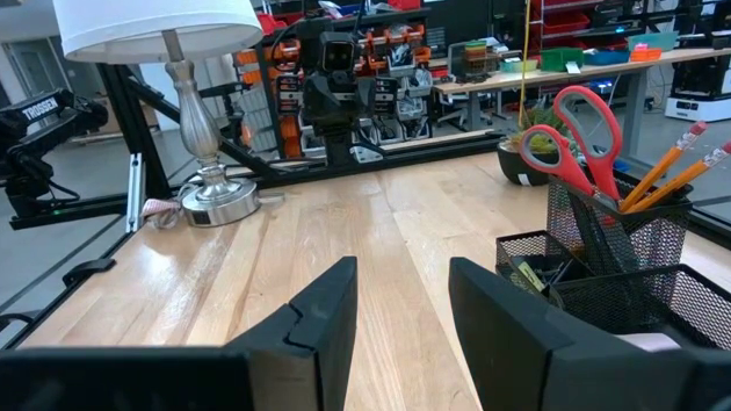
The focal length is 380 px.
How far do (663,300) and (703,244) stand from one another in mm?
187

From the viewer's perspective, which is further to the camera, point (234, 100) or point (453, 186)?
point (234, 100)

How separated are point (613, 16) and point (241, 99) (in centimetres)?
367.5

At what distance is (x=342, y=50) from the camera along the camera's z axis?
0.555 m

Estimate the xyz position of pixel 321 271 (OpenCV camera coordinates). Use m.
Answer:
(-0.053, 0.080, 0.460)

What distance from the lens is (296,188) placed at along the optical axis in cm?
73.4

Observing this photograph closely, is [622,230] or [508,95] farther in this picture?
[508,95]

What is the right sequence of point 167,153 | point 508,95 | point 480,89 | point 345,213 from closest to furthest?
1. point 345,213
2. point 167,153
3. point 480,89
4. point 508,95

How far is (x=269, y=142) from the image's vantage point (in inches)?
110.88

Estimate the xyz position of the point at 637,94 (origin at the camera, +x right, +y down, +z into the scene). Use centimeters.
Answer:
(221.7, -90.3, 304.1)

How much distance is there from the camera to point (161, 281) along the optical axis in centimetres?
48.2

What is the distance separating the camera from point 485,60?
2.707 m

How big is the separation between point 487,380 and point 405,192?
583 mm

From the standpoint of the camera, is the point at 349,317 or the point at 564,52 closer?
the point at 349,317

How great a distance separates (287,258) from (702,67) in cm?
457.0

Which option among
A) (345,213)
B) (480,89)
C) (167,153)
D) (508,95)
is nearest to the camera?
(345,213)

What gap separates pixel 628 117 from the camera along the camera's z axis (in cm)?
312.5

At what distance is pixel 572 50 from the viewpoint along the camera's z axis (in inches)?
99.26

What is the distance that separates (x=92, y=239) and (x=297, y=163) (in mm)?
402

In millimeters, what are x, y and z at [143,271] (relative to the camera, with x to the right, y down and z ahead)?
(-307, 90, 515)

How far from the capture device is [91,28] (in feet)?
1.521

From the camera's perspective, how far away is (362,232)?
0.540m

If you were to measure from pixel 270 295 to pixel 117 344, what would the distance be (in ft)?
0.516
